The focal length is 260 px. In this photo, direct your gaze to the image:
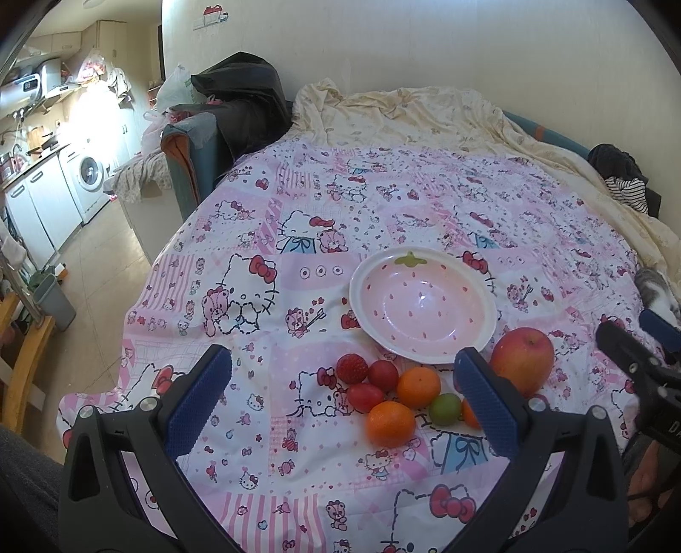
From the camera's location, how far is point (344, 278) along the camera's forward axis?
35.5 centimetres

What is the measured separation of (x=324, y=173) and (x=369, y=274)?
1.170ft

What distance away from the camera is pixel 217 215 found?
0.41m

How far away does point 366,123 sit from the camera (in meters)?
1.12

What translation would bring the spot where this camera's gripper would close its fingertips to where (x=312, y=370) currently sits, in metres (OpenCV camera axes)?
(-0.029, 0.062, 0.116)

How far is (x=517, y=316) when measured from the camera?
1.021ft

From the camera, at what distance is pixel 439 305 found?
0.34 m

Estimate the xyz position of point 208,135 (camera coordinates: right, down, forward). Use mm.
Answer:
(-301, -310, 475)

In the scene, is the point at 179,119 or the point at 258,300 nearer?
the point at 258,300

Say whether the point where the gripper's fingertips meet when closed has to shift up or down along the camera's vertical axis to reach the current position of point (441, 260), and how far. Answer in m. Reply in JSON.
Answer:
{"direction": "up", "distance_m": 0.054}

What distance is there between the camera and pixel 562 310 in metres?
0.30

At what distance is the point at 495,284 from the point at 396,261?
0.16 meters

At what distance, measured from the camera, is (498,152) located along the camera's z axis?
90.2cm

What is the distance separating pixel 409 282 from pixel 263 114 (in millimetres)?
1035

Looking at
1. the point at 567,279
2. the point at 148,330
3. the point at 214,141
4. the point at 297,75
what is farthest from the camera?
the point at 297,75

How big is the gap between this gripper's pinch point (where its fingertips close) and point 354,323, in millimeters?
180

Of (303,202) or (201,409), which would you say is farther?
(303,202)

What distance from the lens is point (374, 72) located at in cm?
123.1

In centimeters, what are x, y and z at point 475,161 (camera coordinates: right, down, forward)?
(47.8, -40.3, 79.4)

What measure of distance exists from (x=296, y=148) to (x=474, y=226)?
1.758 feet

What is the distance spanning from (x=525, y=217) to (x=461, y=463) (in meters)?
0.55

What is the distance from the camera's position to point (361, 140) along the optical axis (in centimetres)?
95.2

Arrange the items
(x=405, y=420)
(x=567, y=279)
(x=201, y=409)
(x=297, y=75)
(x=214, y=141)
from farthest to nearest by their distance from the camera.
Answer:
(x=297, y=75)
(x=214, y=141)
(x=567, y=279)
(x=405, y=420)
(x=201, y=409)

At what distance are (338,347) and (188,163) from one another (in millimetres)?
452

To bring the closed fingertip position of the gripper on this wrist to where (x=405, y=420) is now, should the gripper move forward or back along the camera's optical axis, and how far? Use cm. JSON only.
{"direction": "forward", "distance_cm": 5.8}

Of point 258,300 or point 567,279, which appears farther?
point 567,279

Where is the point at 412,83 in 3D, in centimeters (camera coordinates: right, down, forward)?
(43.6, -117.9, 127.7)
